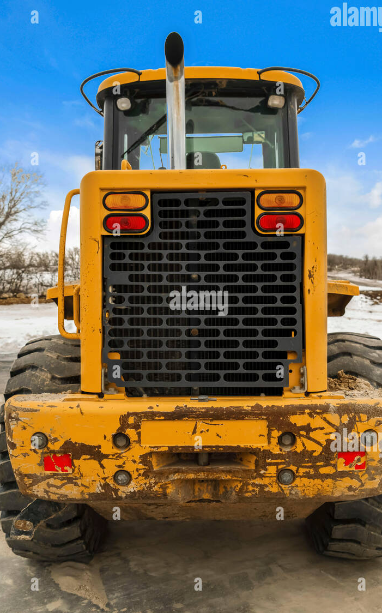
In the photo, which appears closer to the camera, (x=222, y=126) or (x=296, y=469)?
(x=296, y=469)

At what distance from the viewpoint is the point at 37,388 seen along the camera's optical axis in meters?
2.97

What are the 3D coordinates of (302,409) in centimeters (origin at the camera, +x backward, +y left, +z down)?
(-235, -51, 47)

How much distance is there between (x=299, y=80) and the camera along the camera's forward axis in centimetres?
373

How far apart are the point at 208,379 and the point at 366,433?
0.80 m

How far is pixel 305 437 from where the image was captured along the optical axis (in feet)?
7.72

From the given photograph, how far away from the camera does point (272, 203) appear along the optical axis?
2.60m

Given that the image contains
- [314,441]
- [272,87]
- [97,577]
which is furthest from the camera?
[272,87]

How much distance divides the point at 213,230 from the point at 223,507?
143 centimetres

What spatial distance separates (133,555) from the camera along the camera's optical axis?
326 cm

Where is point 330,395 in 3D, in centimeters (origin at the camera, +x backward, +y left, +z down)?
(-252, -68, 43)

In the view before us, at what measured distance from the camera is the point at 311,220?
2.60 meters

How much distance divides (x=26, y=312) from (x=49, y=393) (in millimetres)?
16077

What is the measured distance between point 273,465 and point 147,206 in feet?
4.58

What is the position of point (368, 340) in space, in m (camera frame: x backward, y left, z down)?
(-3.35, -1.15, 0.22)

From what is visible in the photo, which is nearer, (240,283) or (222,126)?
(240,283)

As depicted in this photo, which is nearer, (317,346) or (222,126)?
(317,346)

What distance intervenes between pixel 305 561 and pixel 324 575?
0.55ft

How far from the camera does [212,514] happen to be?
278cm

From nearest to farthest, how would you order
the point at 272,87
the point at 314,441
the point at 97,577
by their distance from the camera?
the point at 314,441 < the point at 97,577 < the point at 272,87

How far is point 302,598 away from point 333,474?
0.89 meters

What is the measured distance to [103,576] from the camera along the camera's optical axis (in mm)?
3019

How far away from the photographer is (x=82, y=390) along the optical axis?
2668mm
